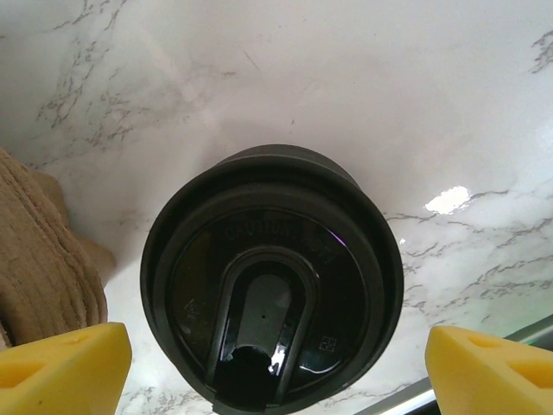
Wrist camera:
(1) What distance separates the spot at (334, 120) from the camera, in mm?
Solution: 145 mm
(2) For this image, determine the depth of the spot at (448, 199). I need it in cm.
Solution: 15 cm
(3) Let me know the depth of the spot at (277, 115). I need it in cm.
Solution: 15 cm
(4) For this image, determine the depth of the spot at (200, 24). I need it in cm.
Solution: 14 cm
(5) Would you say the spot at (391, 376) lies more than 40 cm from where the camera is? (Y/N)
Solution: N
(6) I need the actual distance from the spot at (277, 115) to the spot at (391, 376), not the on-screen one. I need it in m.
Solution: 0.14 m
